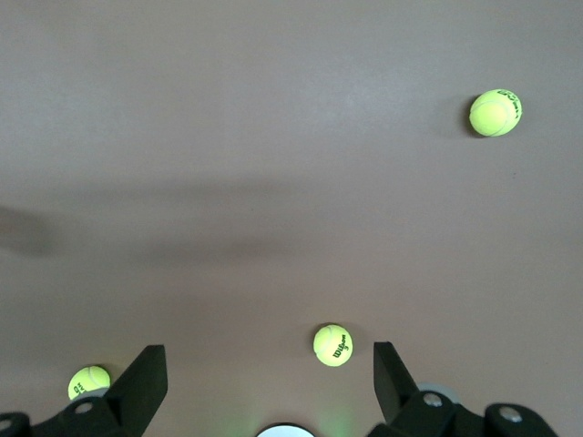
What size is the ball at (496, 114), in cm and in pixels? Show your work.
Real size ≈ 6.6 cm
Opposite edges: (485, 92), (505, 133)
Size in the image = √((505 − 485)² + (133 − 92)²) = 46 px
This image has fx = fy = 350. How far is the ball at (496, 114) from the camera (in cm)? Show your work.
Depth = focal length × real size / size in the image = 350 × 6.6 / 46 = 50.2 cm
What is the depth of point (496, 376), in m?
0.660
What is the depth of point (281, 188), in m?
0.585
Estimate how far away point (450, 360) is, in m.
0.655
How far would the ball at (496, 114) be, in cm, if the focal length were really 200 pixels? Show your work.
Depth = focal length × real size / size in the image = 200 × 6.6 / 46 = 28.7 cm
